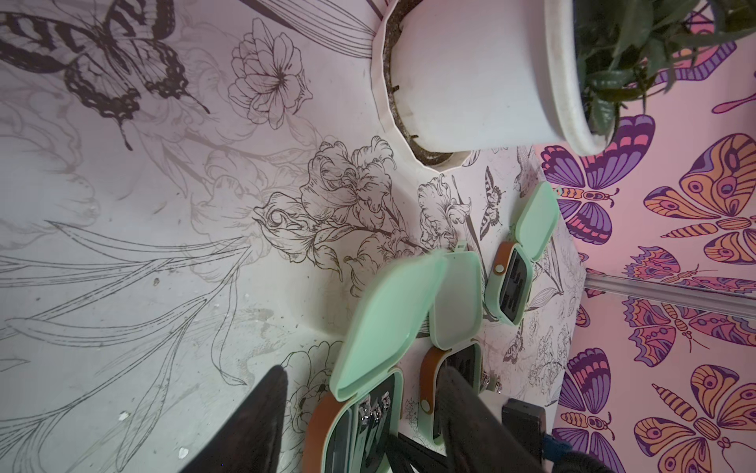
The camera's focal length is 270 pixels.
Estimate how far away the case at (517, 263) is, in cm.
41.0
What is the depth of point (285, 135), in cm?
19.5
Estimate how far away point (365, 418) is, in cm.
23.2
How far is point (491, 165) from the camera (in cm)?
38.0
